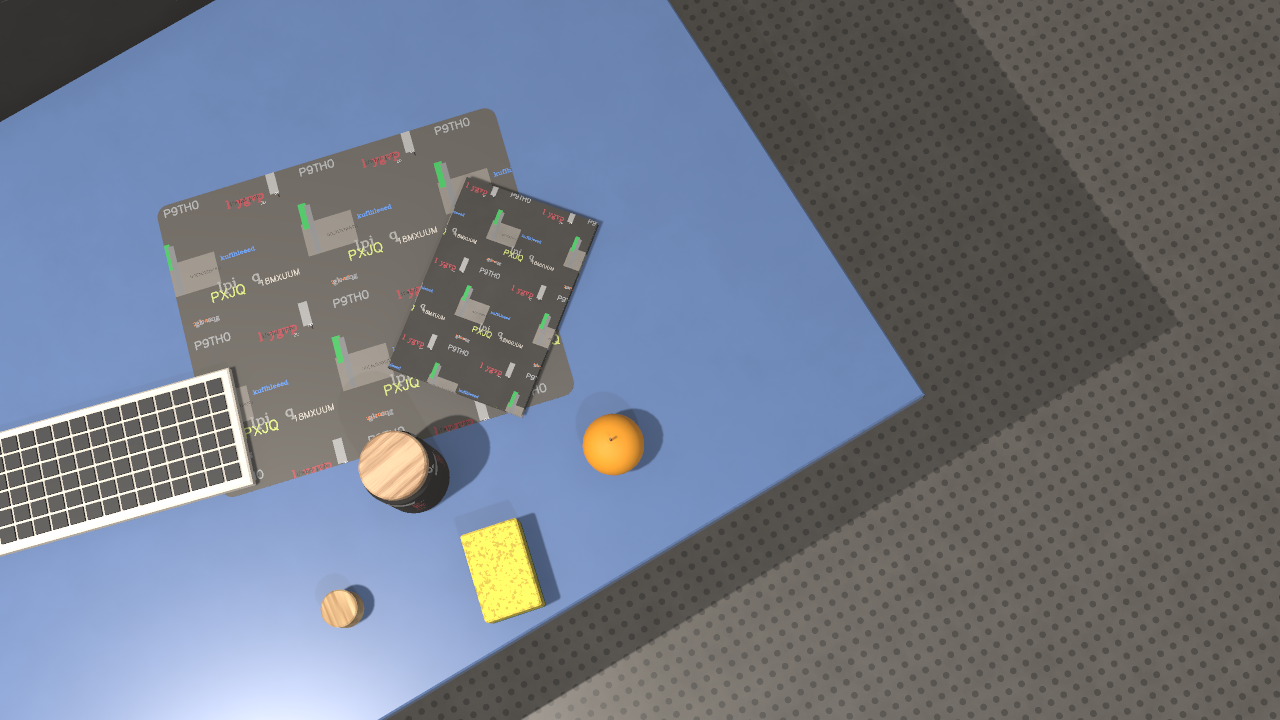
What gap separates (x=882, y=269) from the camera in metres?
2.395

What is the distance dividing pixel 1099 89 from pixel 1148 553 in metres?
0.764

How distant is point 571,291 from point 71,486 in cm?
56.8

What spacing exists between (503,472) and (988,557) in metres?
1.028

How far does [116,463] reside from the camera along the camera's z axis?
61.34 inches

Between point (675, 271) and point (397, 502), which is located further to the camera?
point (675, 271)

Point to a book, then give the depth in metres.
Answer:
[493, 296], 1.576 metres

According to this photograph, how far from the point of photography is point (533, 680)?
7.530 feet

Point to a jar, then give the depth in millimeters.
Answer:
(404,471), 1441 millimeters

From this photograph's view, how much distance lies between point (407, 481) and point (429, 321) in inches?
8.28

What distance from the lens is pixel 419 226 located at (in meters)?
1.609

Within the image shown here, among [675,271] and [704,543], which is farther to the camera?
[704,543]

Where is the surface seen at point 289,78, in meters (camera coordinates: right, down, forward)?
(-0.395, -0.317, 1.656)

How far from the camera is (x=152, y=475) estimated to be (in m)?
1.553

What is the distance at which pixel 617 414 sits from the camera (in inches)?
59.44

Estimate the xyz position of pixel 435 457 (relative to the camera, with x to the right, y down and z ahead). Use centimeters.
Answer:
(-20.6, 9.8, 148.2)

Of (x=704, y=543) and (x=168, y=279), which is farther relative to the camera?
(x=704, y=543)

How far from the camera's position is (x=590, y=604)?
231.4 centimetres

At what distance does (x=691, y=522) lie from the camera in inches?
59.94
